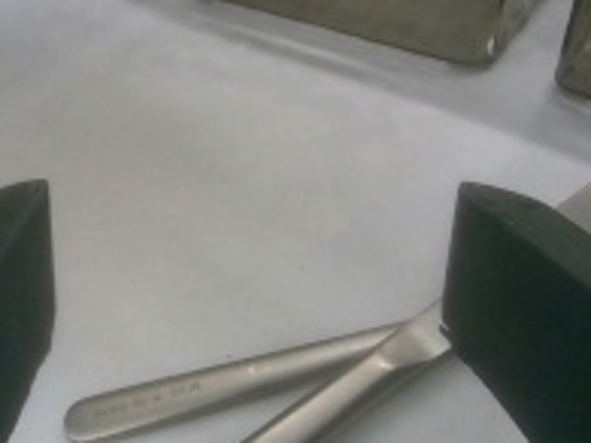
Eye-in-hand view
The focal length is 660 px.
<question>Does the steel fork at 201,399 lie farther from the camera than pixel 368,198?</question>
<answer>no</answer>
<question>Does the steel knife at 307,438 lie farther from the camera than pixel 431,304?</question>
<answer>no</answer>
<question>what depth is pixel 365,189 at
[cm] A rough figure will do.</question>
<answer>around 23 cm</answer>
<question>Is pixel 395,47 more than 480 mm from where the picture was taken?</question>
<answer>no</answer>
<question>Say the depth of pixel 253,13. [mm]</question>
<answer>around 306 mm</answer>
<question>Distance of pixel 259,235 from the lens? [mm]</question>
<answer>around 217 mm</answer>
